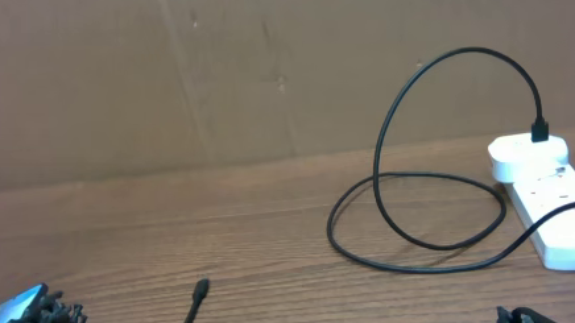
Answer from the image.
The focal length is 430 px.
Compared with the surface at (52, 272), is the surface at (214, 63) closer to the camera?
no
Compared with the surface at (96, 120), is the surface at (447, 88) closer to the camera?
yes
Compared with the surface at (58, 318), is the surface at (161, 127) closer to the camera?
no
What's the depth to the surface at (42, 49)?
approximately 27.3 in
